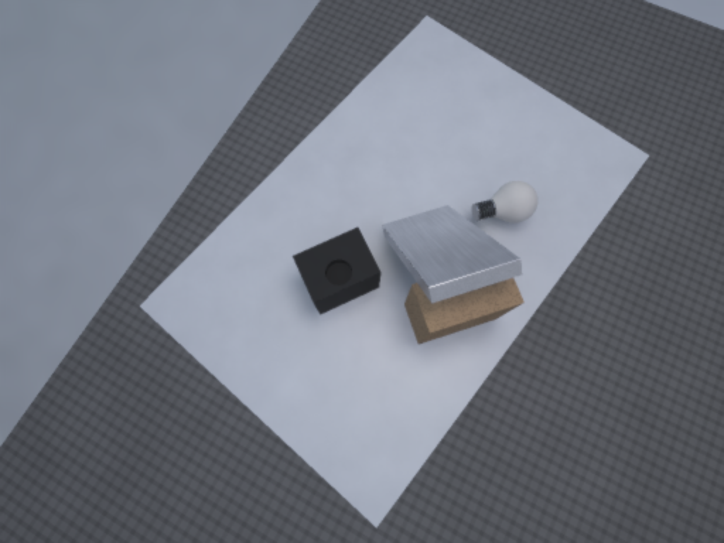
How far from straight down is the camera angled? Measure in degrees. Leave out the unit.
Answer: 16
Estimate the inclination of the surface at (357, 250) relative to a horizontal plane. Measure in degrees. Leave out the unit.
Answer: 0
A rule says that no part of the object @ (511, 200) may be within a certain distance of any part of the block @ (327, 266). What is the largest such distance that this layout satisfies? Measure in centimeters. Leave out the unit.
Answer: 16
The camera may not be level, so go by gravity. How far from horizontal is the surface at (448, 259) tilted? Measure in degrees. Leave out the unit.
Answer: 47
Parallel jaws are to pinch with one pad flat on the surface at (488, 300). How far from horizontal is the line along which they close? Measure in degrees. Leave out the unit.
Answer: 90
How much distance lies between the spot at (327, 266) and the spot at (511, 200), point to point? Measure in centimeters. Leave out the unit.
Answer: 26
